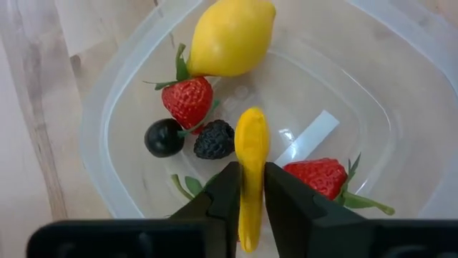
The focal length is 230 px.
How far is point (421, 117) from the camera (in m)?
0.163
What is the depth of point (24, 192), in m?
0.192
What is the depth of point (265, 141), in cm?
10.6
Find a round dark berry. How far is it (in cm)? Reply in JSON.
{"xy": [213, 145], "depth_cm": 14.1}
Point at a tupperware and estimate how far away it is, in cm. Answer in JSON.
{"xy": [358, 67], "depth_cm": 17.6}
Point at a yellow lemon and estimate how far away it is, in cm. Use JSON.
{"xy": [232, 32], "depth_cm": 14.1}
